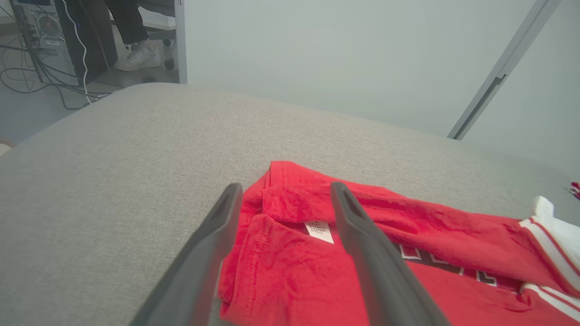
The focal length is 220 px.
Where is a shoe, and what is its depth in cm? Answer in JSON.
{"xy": [142, 59], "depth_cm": 160.2}
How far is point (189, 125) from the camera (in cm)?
31.9
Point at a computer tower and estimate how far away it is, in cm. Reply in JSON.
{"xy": [45, 24], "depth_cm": 77.5}
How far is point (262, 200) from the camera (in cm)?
20.2
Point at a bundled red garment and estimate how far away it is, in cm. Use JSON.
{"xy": [494, 264], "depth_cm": 19.1}
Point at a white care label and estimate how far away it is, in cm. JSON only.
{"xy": [319, 230], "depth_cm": 20.3}
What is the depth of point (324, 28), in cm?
62.9
